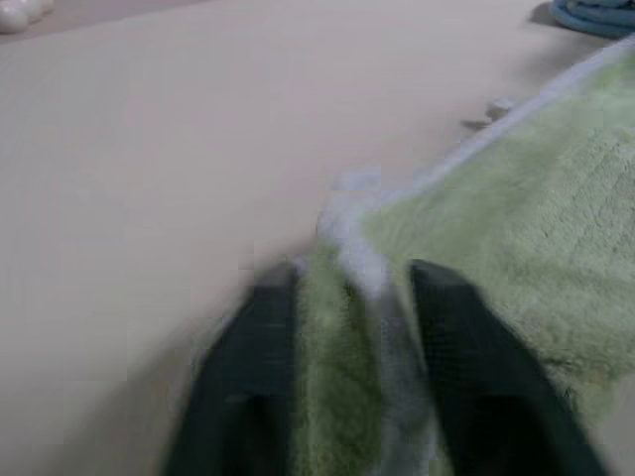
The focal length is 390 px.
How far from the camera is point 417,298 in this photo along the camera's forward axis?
8.7 cm

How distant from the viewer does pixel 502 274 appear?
0.117 metres

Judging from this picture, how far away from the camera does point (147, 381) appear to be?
0.391 ft

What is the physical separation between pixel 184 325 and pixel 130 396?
0.026 m

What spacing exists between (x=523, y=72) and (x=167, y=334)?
0.316 m

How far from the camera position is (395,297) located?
98mm

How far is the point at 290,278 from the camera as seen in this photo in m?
0.089

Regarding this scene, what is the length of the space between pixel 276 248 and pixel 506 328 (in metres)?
0.089

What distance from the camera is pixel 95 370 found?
12.2cm

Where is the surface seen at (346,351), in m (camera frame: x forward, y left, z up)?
(0.096, -0.008, -0.028)

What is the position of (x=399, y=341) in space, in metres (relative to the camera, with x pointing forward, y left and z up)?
(0.091, -0.020, -0.024)

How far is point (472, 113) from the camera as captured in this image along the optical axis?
23.8cm

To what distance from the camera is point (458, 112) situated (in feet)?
0.786

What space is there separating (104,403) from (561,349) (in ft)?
0.419

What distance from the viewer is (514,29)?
39.4 cm

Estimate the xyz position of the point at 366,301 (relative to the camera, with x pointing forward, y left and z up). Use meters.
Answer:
(0.100, -0.013, -0.016)
